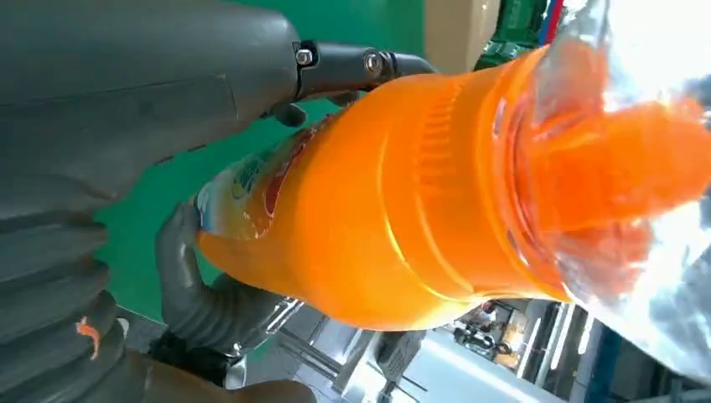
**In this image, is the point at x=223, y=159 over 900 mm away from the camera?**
No

